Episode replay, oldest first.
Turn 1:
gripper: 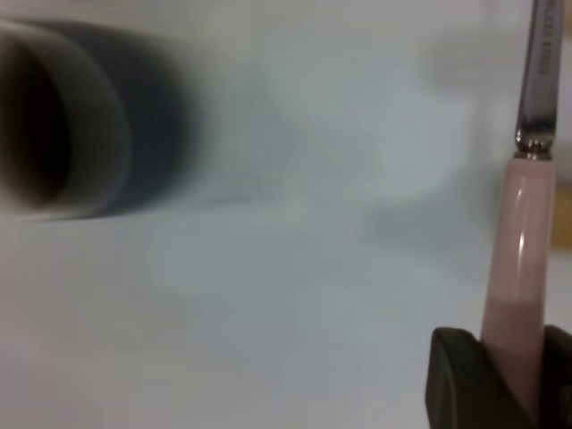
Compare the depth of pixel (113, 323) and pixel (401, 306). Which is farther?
pixel (113, 323)

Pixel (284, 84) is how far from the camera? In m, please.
approx. 0.292 meters

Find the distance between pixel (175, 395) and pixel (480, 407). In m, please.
approx. 0.304 meters

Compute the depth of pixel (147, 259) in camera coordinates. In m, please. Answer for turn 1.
approx. 0.342 meters

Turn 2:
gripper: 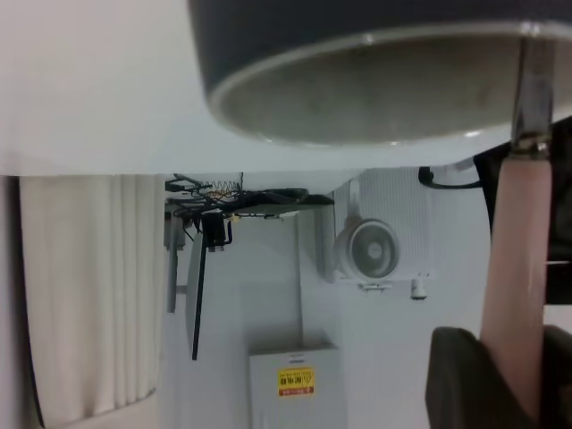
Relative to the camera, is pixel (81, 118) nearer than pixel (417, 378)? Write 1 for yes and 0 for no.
1

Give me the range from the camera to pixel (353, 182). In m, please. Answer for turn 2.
approx. 2.438 meters

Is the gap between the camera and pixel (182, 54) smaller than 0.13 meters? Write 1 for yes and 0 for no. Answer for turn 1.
0

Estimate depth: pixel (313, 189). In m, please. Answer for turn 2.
approx. 1.533 meters

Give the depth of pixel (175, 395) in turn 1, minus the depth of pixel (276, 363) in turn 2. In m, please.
-2.297 meters

